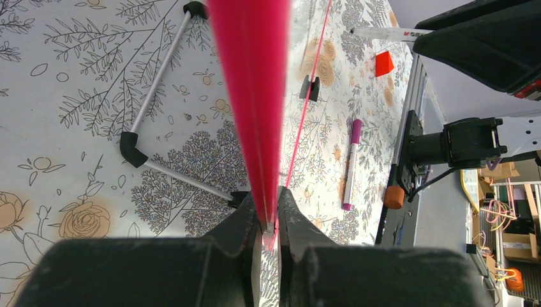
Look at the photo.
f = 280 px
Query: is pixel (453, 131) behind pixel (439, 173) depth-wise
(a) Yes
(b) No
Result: b
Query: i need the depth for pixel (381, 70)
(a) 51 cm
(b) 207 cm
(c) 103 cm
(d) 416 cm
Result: a
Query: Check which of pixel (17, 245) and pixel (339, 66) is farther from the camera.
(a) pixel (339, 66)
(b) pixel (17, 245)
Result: a
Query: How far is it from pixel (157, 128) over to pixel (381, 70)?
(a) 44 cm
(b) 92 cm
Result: a
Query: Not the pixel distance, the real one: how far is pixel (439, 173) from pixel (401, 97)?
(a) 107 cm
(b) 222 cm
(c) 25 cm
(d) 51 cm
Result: c
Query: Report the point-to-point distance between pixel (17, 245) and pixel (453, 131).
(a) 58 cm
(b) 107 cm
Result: a
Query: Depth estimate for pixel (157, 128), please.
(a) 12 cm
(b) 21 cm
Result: b
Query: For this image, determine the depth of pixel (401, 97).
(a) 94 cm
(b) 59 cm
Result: b
